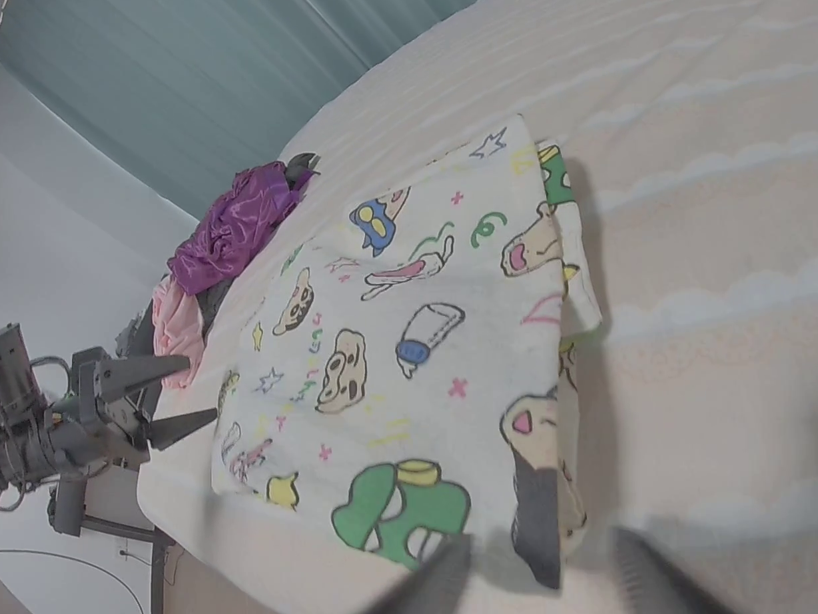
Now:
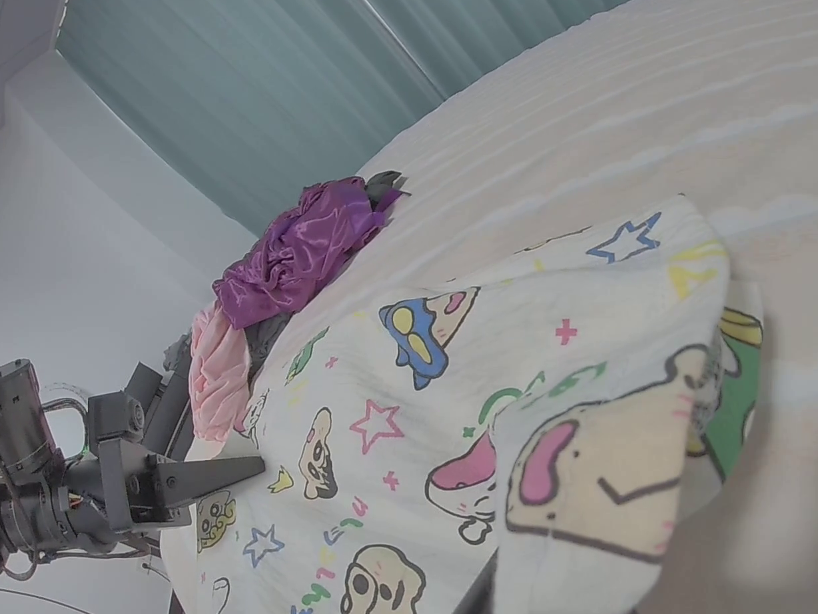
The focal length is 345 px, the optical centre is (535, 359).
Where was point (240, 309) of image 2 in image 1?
[191, 279]
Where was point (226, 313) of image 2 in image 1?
[180, 283]
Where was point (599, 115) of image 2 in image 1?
[433, 112]
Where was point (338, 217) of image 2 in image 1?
[263, 197]
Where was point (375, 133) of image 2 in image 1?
[307, 100]
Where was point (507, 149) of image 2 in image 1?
[380, 138]
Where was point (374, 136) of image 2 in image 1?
[307, 103]
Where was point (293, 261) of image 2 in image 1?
[231, 236]
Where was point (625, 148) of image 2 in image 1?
[429, 142]
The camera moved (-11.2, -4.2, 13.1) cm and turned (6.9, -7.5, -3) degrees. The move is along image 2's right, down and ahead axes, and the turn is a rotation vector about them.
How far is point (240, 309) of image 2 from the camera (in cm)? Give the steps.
Match in image 1: (191, 279)
Lens distortion: too large to triangulate
Depth ≈ 42.1 cm
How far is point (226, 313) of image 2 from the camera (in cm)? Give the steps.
Match in image 1: (180, 283)
Lens distortion: too large to triangulate
Depth ≈ 40.9 cm
